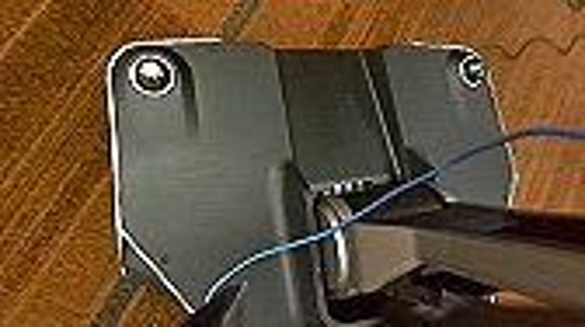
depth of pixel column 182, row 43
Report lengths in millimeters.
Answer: 419mm or so.
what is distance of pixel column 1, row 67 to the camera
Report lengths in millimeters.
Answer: Somewhere near 601mm.
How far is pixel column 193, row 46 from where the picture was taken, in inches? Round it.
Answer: Looks like 16in.
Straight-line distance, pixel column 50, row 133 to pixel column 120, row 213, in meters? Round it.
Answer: approx 0.37m
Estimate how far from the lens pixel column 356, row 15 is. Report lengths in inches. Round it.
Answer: 34in or so.
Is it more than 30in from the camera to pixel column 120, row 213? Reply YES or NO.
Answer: NO.
